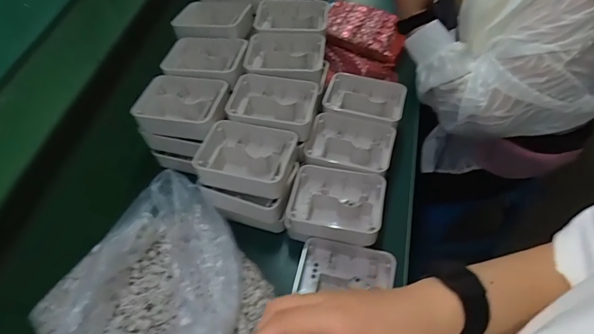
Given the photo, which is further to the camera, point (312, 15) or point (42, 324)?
point (312, 15)

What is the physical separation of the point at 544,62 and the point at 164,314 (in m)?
0.636

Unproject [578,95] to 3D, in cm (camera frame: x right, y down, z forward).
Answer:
(42.4, -10.8, 58.4)

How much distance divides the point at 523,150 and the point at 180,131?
0.655 m

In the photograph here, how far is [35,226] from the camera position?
3.726ft

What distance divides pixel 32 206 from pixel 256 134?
2.942 feet

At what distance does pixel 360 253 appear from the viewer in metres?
0.569

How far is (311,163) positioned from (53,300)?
15.61 inches

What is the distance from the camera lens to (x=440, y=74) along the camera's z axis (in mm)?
665

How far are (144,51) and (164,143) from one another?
2.264ft

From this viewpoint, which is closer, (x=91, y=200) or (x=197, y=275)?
(x=197, y=275)

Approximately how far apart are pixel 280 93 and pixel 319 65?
0.094 meters

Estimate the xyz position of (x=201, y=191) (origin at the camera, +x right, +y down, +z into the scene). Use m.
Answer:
(-0.137, 0.035, 0.559)

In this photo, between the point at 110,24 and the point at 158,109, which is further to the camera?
the point at 110,24

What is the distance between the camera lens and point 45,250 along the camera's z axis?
1.155 meters

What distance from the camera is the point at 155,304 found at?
52.1cm

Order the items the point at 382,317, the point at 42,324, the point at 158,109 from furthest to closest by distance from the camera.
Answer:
the point at 158,109 > the point at 42,324 > the point at 382,317

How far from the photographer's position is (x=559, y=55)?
0.546 meters

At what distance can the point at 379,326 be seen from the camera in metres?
0.261

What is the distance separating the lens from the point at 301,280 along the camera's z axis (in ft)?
1.841

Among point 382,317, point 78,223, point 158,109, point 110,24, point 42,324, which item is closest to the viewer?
point 382,317

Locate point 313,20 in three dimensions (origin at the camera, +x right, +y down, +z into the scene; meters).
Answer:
(0.029, -0.260, 0.689)

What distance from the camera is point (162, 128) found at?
0.585 m
